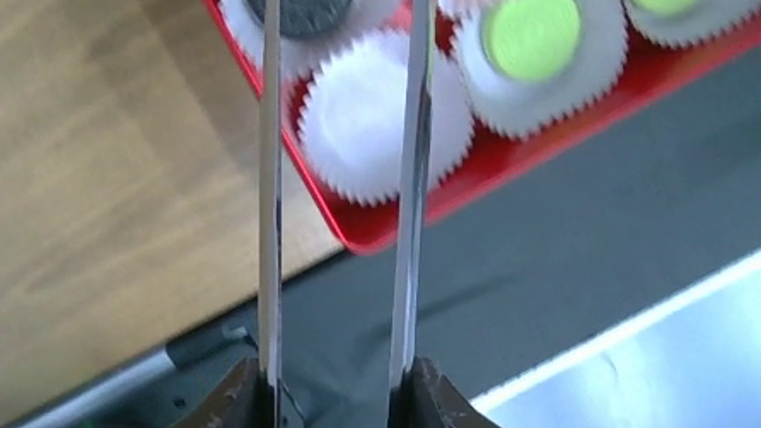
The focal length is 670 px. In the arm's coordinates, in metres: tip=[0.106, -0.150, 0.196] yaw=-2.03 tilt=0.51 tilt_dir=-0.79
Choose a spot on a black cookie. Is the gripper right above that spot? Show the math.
Black cookie: at (304, 7)
Where the gripper would land: (269, 176)
Gap right in the image ≈ 0.017 m
Gap up in the image ≈ 0.074 m
Image right, in the arm's axes = (cos(yaw), sin(yaw)) = (cos(-2.03), sin(-2.03)) = (-0.443, -0.896)
Image up, in the arm's axes = (-sin(yaw), cos(yaw)) = (0.896, -0.443)
Move = gap right * image right + gap up * image up = 0.017 * (-0.443, -0.896) + 0.074 * (0.896, -0.443) = (0.059, -0.048) m
Goal = tip + move = (0.106, -0.150) + (0.059, -0.048) = (0.165, -0.198) m
Distance to move = sqrt(0.059^2 + (-0.048)^2) = 0.076 m
Lined up (within 0.02 m)? 0.076 >= 0.02, so no
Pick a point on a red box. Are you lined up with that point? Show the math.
Red box: at (372, 224)
Where the gripper would land: (269, 176)
Gap right in the image ≈ 0.042 m
Gap up in the image ≈ -0.014 m
Image right, in the arm's axes = (cos(yaw), sin(yaw)) = (cos(-2.03), sin(-2.03)) = (-0.443, -0.896)
Image up, in the arm's axes = (-sin(yaw), cos(yaw)) = (0.896, -0.443)
Move = gap right * image right + gap up * image up = 0.042 * (-0.443, -0.896) + (-0.014) * (0.896, -0.443) = (-0.031, -0.031) m
Goal = tip + move = (0.106, -0.150) + (-0.031, -0.031) = (0.075, -0.181) m
Distance to move = sqrt((-0.031)^2 + (-0.031)^2) = 0.044 m
Lined up (within 0.02 m)? 0.044 >= 0.02, so no
